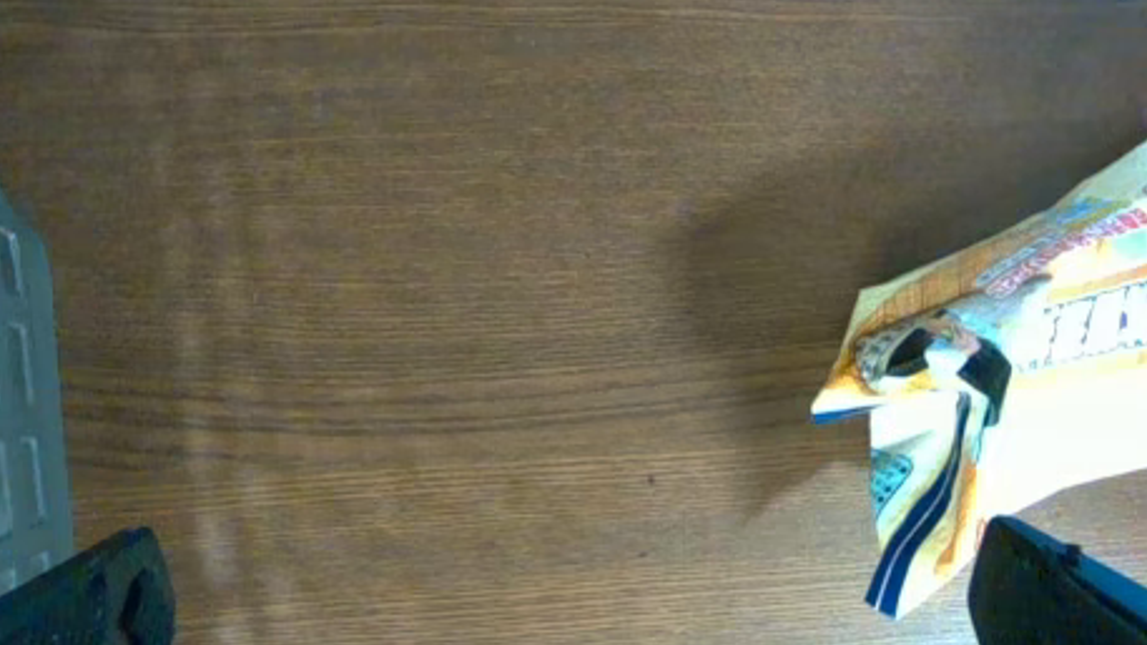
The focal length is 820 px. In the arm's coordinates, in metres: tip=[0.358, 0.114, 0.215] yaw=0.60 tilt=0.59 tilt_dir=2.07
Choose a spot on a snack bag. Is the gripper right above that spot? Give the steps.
Snack bag: pixel (1072, 357)
Spot straight below the gripper: (536, 443)
Gap right in the picture ≈ 0.196 m
Gap up in the picture ≈ 0.033 m
Picture right, in the arm's axes = (cos(yaw), sin(yaw)) = (cos(0.60), sin(0.60)) = (0.825, 0.565)
Picture up, in the arm's axes = (-sin(yaw), cos(yaw)) = (-0.565, 0.825)
Move = gap right × picture right + gap up × picture up = 0.196 × (0.825, 0.565) + 0.033 × (-0.565, 0.825) = (0.143, 0.138) m
Goal = tip + move = (0.358, 0.114) + (0.143, 0.138) = (0.501, 0.252) m
Length of the move = √(0.143² + 0.138²) = 0.199 m
Lined up (within 0.02 m)? 0.199 ≥ 0.02, so no
